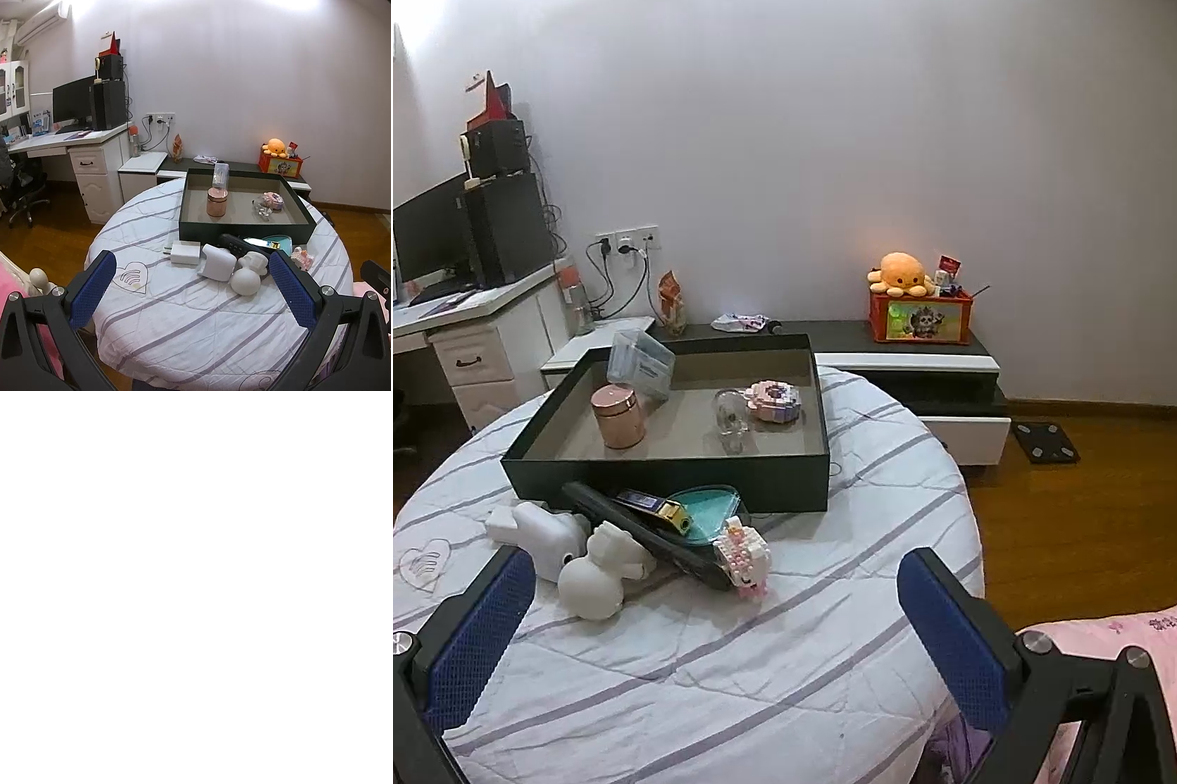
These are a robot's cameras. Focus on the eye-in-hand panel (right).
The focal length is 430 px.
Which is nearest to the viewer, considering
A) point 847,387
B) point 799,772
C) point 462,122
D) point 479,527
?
point 799,772

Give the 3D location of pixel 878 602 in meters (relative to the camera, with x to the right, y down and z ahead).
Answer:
(0.067, 0.135, 0.258)

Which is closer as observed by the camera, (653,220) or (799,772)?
(799,772)

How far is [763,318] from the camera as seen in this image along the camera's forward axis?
5.040 ft

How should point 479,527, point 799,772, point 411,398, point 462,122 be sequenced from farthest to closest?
point 411,398
point 462,122
point 479,527
point 799,772

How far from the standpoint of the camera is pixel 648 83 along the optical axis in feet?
3.837

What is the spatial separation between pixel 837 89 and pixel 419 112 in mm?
1769

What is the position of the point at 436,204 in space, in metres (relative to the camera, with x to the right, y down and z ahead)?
(-1.313, -0.795, 1.177)

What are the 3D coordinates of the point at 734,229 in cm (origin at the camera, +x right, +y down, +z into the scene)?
(-16.1, -57.3, 143.9)

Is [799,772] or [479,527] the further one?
[479,527]

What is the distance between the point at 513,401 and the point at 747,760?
1327mm

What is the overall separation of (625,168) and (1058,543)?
1.893 m

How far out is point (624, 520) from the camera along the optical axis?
0.888 ft

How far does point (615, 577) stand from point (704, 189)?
4.590 feet

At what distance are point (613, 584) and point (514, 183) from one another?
4.787 feet

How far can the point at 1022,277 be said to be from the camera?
1.459m

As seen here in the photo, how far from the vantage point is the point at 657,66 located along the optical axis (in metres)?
1.136

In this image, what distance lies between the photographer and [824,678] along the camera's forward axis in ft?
0.694

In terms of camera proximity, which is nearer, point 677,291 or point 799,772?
point 799,772

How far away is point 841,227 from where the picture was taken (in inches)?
56.17

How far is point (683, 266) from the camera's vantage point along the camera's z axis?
150.5cm

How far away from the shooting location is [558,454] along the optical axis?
0.408 meters

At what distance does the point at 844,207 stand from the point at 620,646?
1.446 meters
